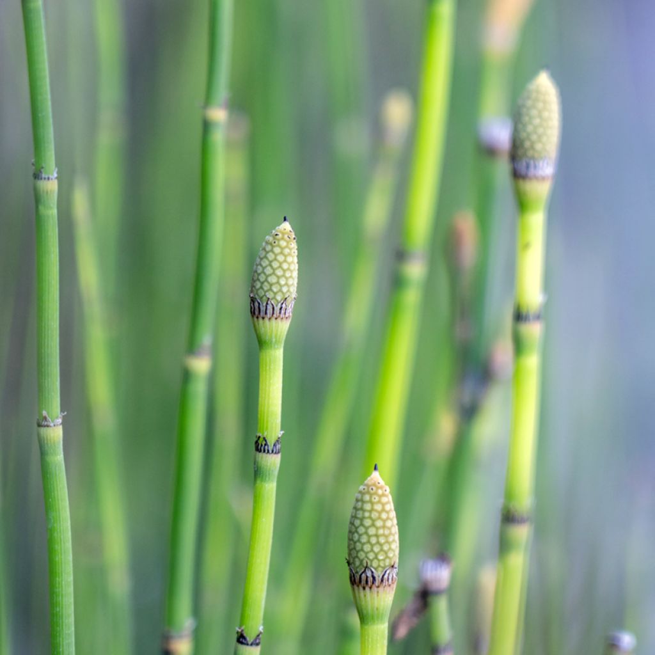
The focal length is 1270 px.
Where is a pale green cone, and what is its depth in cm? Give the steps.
Pixel: (373, 551)
Endpoints: (373, 624), (375, 467)
Span in the image = √((375 - 373)² + (624 - 467)²) = 157 px
Actual span ≈ 2.8 cm
Depth = focal length · actual span / span in the image = 1270 · 2.8 / 157 = 22.6 cm
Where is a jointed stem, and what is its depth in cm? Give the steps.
Pixel: (263, 497)
Endpoints: (250, 652), (266, 319)
Span in the image = √((266 - 250)² + (652 - 319)²) = 333 px
Actual span ≈ 6.3 cm
Depth = focal length · actual span / span in the image = 1270 · 6.3 / 333 = 24.0 cm
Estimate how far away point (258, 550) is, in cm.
23.9
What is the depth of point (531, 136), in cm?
26.6
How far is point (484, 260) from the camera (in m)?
0.351
